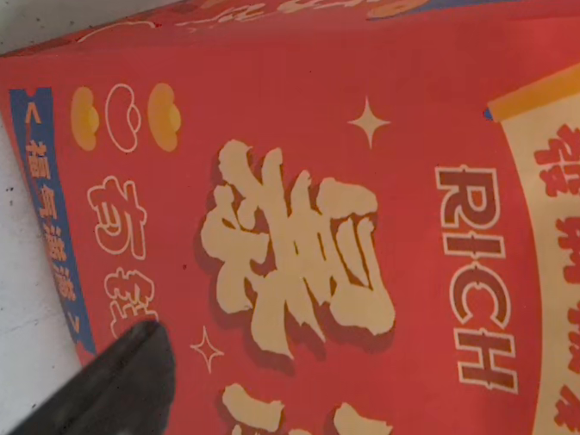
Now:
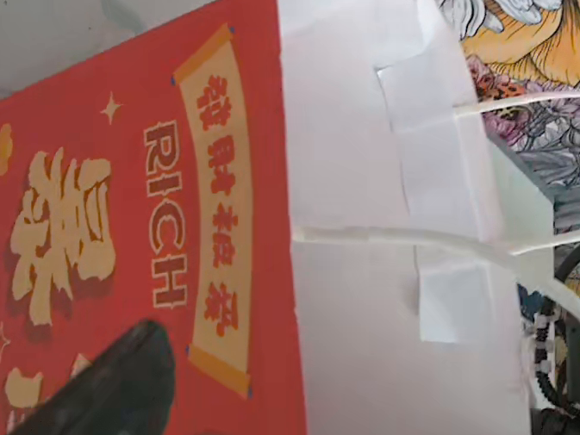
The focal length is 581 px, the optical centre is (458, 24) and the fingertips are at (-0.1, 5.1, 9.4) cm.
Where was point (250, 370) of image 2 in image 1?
out of view
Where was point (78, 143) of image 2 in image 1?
[311, 152]
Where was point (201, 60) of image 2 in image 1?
[543, 98]
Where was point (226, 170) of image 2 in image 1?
out of view
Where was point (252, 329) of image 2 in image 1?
out of view
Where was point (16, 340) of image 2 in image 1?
[233, 355]
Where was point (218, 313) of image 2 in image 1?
out of view
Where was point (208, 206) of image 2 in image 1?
[559, 295]
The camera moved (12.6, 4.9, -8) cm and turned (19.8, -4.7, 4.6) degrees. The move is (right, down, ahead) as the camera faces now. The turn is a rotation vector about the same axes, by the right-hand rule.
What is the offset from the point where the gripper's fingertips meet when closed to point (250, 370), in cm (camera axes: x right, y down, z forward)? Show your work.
Match in image 1: out of view, so can't triangulate
Estimated depth ≈ 17.2 cm
Right of the camera ≈ -6.2 cm
Down from the camera ≈ 9.6 cm
From the fingertips = (right, down, depth) - fingertips = (-6.2, 9.6, 17.2) - (-0.1, 5.1, 9.4) = (-6.1, 4.5, 7.8) cm
If I closed now, would that point be between the fingertips? no
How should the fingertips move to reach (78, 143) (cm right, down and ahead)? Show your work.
Match in image 1: (311, 152)
Lens distortion: small
With the camera's turn undone = (311, 152) rotated by (-19.8, 4.7, -4.6) degrees = (363, 397)
Shift in x = 363 - 78 = 285 px
Pixels from centre = 363 - 458 = -95 px
Depth = (focal length × move right - pixels from centre × move ahead) / shift = (581 × 12.6 - (-95) × (-8)) / 285 = (7320.6 - 760) / 285 = 6560.6 / 285 = 23.0 cm
Right of the camera ≈ -15.0 cm
Down from the camera ≈ 4.4 cm
From the fingertips = (right, down, depth) - fingertips = (-15.0, 4.4, 23.0) - (-0.1, 5.1, 9.4) = (-14.9, -0.7, 13.6) cm
If I closed now, would that point be between the fingertips? no
